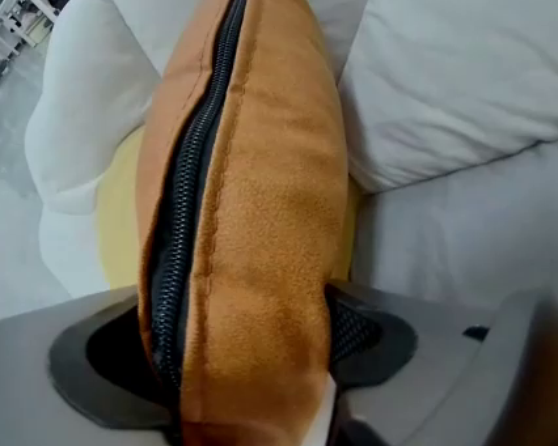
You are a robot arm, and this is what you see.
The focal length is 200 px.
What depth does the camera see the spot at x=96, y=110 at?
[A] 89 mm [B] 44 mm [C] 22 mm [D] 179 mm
[D]
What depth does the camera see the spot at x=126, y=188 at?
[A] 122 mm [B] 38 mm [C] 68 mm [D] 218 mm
[D]
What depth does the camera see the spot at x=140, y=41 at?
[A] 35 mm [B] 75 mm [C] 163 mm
[C]
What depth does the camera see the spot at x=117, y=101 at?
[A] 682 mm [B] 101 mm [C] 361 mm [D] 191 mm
[D]
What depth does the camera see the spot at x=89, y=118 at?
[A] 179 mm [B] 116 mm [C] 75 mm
[A]
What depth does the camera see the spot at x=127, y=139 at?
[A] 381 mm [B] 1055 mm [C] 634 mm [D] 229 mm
[D]
